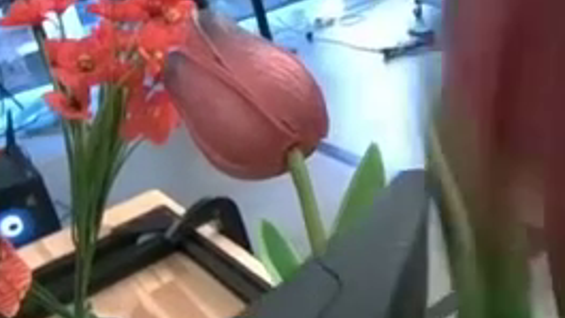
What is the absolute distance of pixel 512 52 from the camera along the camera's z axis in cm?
7.8

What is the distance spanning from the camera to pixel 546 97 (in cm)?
7.7

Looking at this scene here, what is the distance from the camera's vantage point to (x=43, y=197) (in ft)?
7.321

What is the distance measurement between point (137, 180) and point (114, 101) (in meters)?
3.098

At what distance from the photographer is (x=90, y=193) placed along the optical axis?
18.96 inches

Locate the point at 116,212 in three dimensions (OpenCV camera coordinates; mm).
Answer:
(-193, 61, 910)

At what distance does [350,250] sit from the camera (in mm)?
78

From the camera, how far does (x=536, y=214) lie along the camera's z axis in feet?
0.266

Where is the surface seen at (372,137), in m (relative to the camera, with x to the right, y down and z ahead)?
(0.396, -0.093, 3.053)

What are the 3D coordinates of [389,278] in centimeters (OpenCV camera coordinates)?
(1.1, 1.2, 7.1)

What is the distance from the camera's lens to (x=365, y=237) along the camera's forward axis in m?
0.080

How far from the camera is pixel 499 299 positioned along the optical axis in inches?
3.39

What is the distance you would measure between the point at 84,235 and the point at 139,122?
0.097m

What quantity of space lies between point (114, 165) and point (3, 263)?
0.249m

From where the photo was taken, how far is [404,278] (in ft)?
0.235

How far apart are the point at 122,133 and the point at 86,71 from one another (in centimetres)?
4.8
